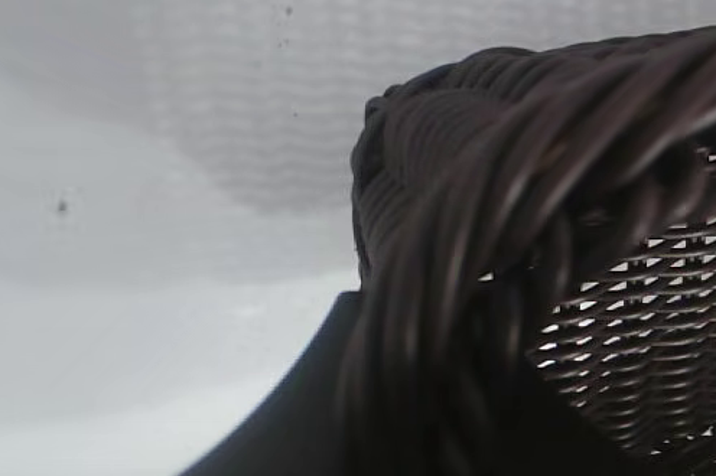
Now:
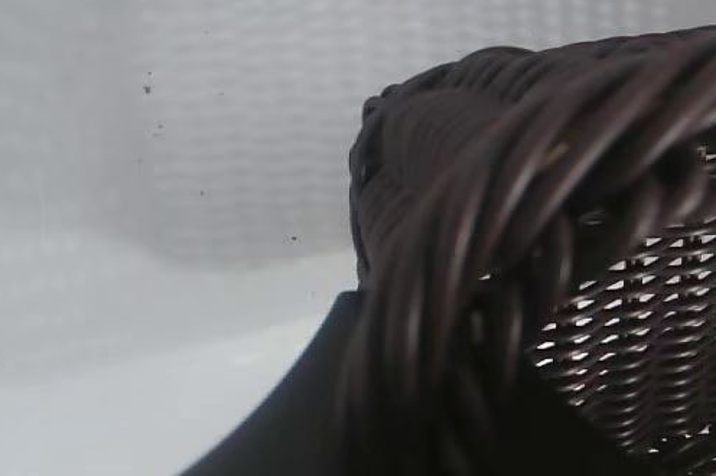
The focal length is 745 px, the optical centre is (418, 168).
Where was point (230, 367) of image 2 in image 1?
[268, 296]
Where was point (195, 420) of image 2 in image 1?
[219, 338]
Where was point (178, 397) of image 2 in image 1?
[213, 308]
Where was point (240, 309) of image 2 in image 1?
[296, 242]
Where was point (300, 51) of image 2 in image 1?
[425, 27]
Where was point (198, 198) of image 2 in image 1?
[299, 123]
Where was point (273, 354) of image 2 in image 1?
[309, 298]
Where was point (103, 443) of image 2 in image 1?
[131, 329]
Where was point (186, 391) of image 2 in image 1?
[222, 305]
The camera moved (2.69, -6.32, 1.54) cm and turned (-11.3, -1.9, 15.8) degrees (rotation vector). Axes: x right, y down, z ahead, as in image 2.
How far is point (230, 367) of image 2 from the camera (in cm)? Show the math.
Match in image 1: (268, 296)
Lens distortion: small
Without the rotation = (268, 296) rotated by (11.3, 1.9, -15.8) degrees = (315, 181)
Parallax in y = 181 − 367 = -186 px
Pixels from centre = 181 − 168 = 13 px
Depth = (focal length × move down − pixels from centre × move ahead) ÷ parallax = (745 × (-6.32) − 13 × 1.54) ÷ (-186) = (-4708.4 − 20.02) ÷ (-186) = -4728.42 ÷ (-186) = 25.4 cm
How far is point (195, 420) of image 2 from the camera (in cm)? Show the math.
Match in image 1: (219, 338)
Lens distortion: small
Without the rotation = (219, 338) rotated by (11.3, 1.9, -15.8) degrees = (283, 232)
Parallax in y = 232 − 420 = -188 px
Pixels from centre = 232 − 168 = 64 px
Depth = (focal length × move down − pixels from centre × move ahead) ÷ parallax = (745 × (-6.32) − 64 × 1.54) ÷ (-188) = (-4708.4 − 98.56) ÷ (-188) = -4806.96 ÷ (-188) = 25.6 cm
